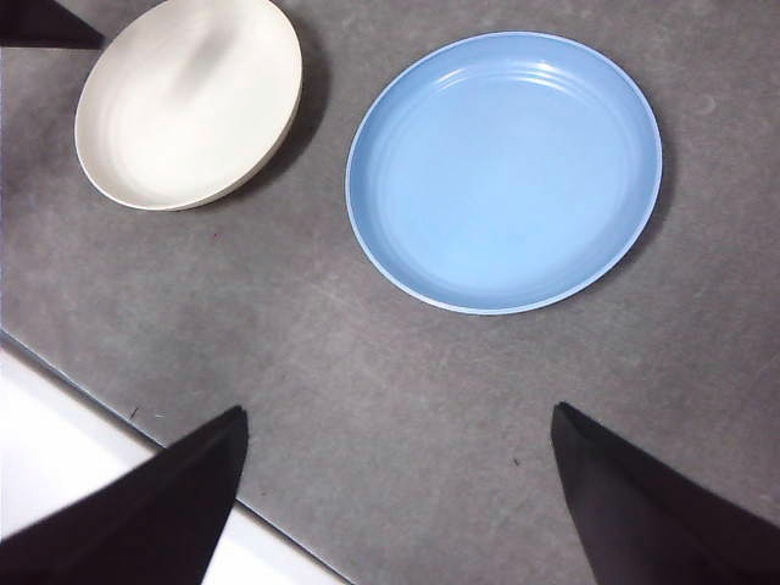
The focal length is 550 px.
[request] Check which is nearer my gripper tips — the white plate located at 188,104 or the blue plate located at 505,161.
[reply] the blue plate
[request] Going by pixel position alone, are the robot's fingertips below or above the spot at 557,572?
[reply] above
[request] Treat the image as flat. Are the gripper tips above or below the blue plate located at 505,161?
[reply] below
